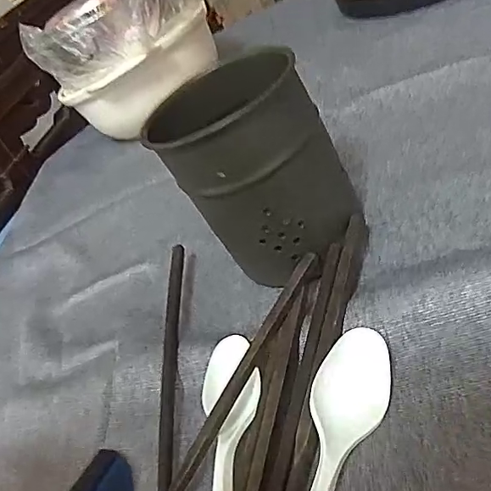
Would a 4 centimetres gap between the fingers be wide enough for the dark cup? no
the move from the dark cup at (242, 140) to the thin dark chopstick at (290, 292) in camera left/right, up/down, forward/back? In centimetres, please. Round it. right 2 centimetres, down 6 centimetres and forward 5 centimetres
